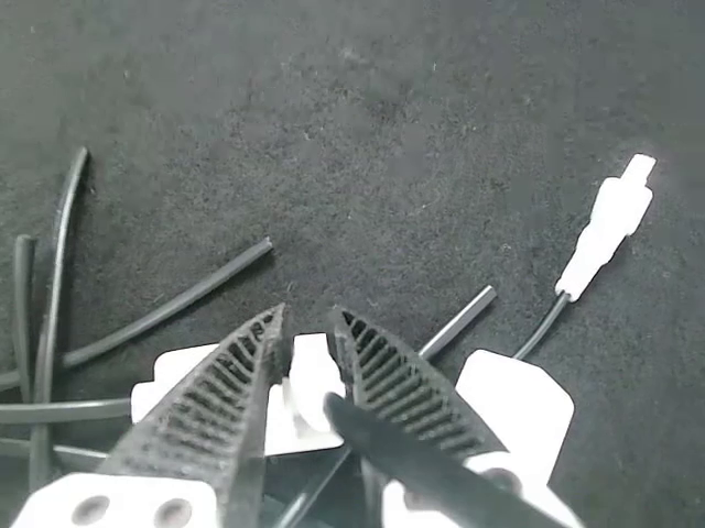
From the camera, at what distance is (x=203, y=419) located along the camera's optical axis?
0.09m

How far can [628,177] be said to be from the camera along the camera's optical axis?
7.04 inches

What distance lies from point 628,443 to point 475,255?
0.07m

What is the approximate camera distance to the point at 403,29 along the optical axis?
0.652ft

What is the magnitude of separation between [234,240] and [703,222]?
163mm

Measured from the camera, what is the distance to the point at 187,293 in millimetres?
156

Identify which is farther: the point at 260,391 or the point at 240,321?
the point at 240,321

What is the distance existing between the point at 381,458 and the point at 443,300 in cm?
8.7

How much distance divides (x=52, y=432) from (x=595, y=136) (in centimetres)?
20.4

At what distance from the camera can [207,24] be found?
19.4 cm

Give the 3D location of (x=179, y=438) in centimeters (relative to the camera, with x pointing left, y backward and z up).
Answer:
(2.9, -8.6, -3.1)

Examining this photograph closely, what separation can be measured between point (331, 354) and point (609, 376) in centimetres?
9.4

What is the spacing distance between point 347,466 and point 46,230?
0.396ft

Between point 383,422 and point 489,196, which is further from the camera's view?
point 489,196

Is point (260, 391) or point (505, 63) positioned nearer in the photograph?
point (260, 391)

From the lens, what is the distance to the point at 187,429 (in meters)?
0.09

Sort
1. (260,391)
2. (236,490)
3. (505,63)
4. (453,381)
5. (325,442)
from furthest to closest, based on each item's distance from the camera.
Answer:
(505,63), (453,381), (325,442), (260,391), (236,490)

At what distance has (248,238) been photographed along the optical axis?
0.17 m

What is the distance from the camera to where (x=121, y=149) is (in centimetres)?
17.4

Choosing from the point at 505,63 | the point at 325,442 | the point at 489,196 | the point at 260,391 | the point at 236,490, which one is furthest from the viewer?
the point at 505,63

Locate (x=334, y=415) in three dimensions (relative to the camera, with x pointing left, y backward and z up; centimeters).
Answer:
(0.2, -9.4, -3.0)

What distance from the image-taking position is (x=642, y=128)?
18.9cm

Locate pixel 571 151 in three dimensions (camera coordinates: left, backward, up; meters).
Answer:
(-0.082, -0.184, 0.038)
